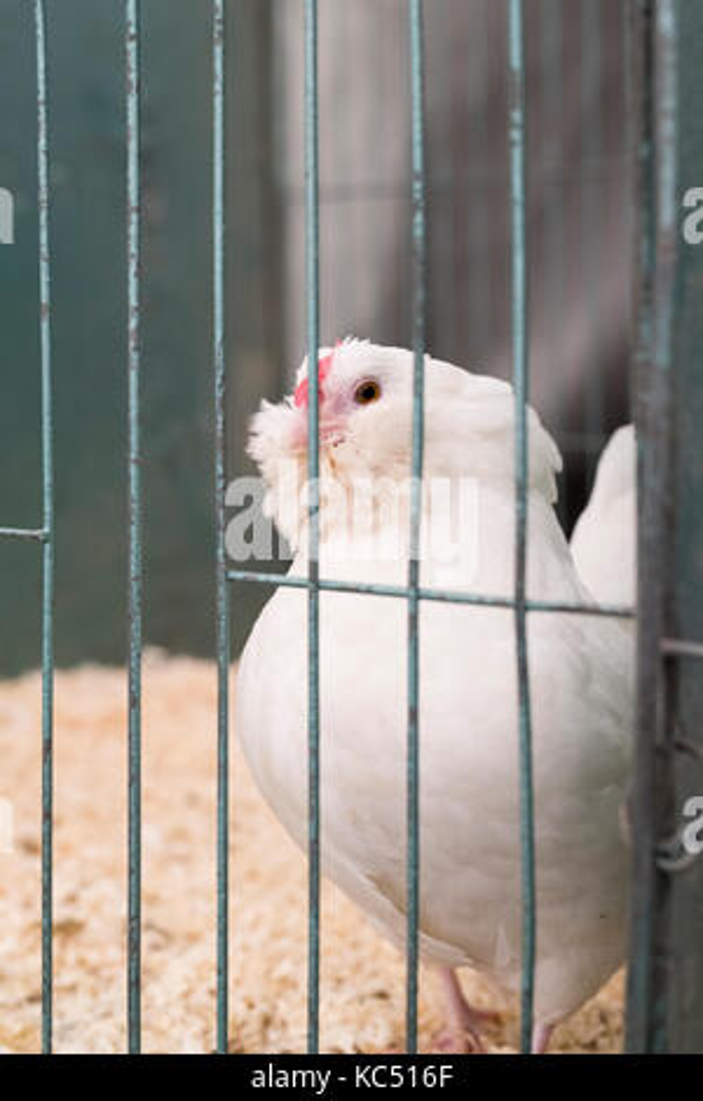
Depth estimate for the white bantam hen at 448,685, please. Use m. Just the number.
0.659

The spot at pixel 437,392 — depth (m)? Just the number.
0.703

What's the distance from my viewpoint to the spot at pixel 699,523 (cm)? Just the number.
57.1

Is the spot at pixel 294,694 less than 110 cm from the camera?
yes

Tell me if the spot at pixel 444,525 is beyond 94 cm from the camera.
no

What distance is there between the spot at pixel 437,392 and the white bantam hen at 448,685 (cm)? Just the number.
10.9

